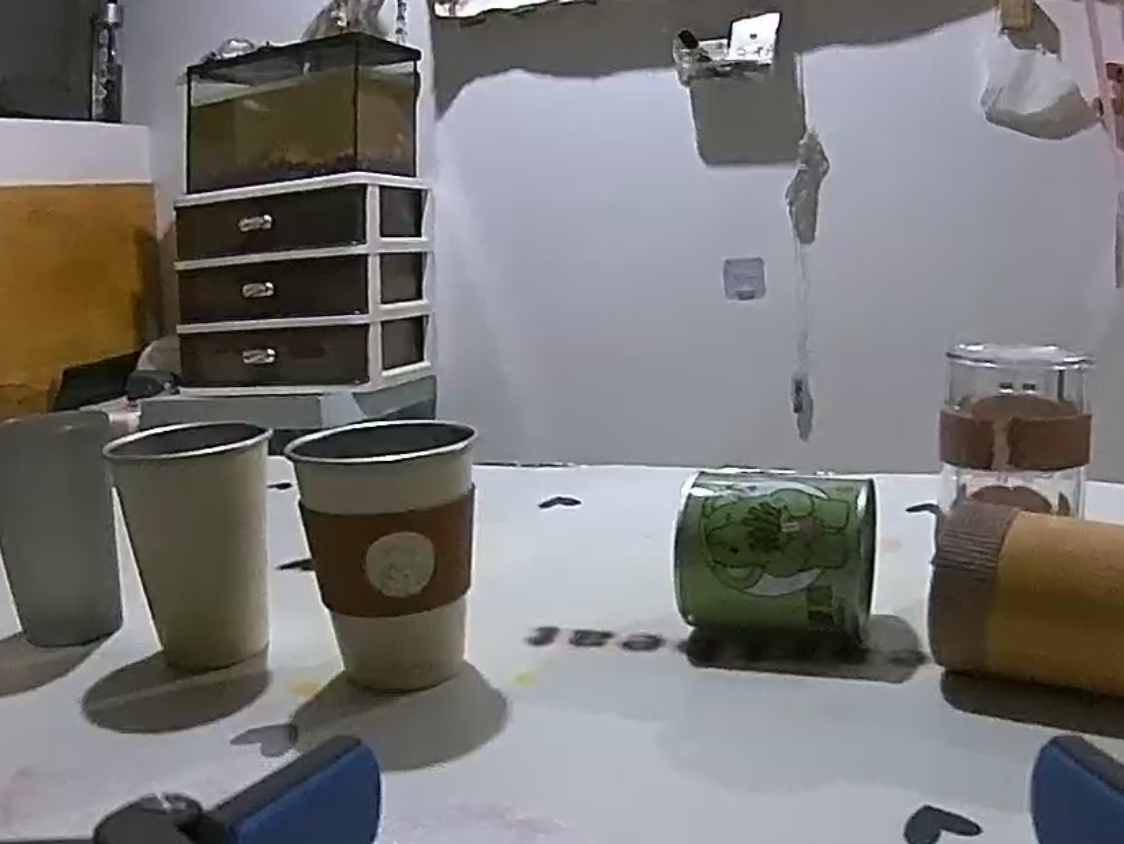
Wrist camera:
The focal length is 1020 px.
Q: Getting the bamboo cup at (1087, 591) to the green cup at (777, 550) means moving it which way on screen, right or left?
A: left
Q: Would the green cup at (777, 550) turn out too wide for fingers spreading to 7 in? Write 1 for yes and 0 for no.
A: 0
